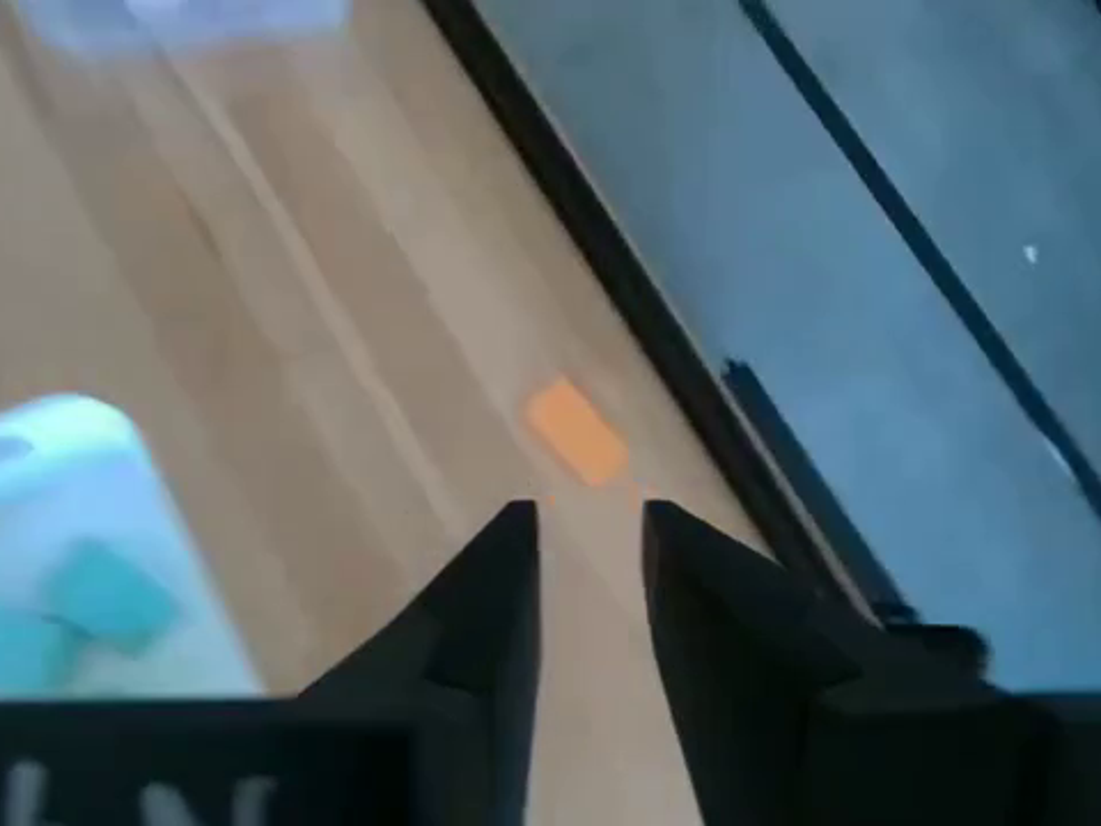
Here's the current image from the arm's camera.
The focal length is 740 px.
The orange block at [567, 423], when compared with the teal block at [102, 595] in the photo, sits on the right.
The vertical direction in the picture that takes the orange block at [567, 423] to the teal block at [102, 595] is down.
